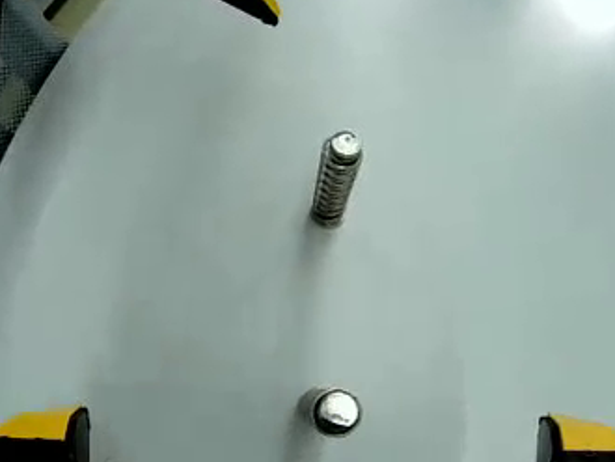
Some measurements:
Query: Out of the surface at (183, 397) and the surface at (230, 163), which one is the farther away? Tell me briefly.
Result: My answer is the surface at (230, 163).
Query: Looking at this photo, what's the depth of the surface at (552, 369), in inches? Tell me briefly.
Result: The camera is 6.7 inches from the surface at (552, 369).
Query: what is distance of the surface at (373, 282) to the camera
Report lengths in inches. Tell me briefly.
Result: Around 7.2 inches.
Query: From the camera's point of view, is the surface at (269, 436) or the surface at (604, 343) farther away? Tell me briefly.
Result: The farther one is the surface at (604, 343).
